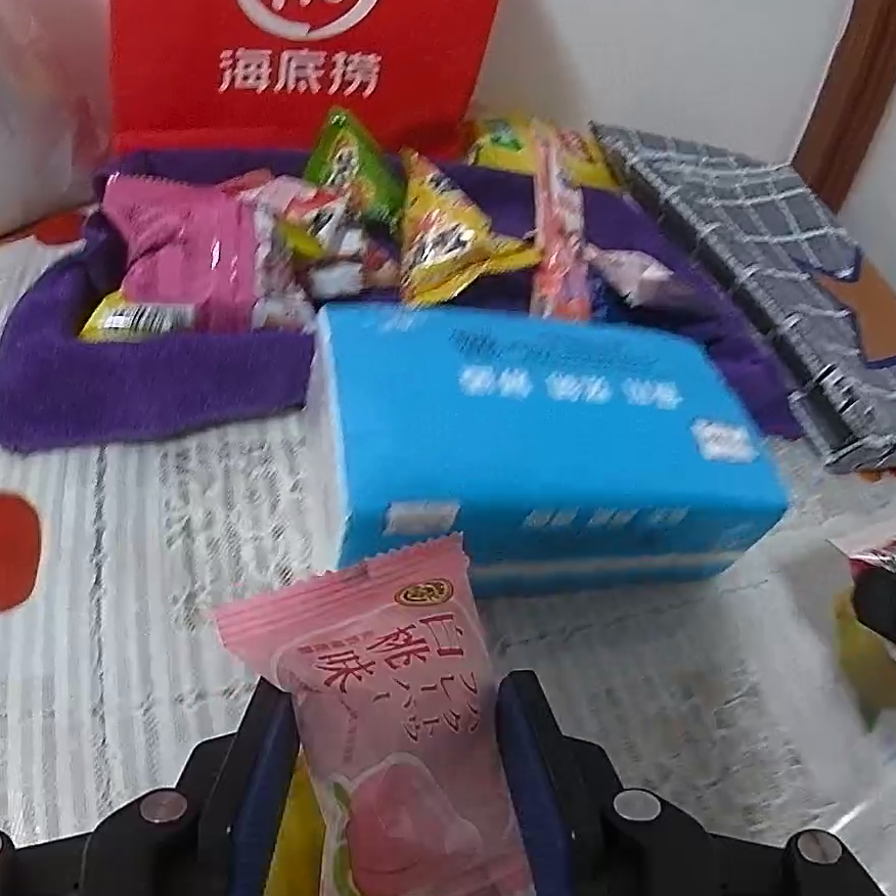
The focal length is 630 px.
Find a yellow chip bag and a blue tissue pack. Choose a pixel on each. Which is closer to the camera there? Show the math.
Yellow chip bag: pixel (501, 142), depth ≈ 38.0 cm
Blue tissue pack: pixel (587, 456), depth ≈ 17.3 cm
Comparison: 17.3 < 38.0
Closer to the camera: blue tissue pack
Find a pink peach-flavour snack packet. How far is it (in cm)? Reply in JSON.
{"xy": [376, 650], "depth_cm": 11.7}
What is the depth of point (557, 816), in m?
0.077
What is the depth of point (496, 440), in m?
0.169
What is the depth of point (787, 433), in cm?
30.1
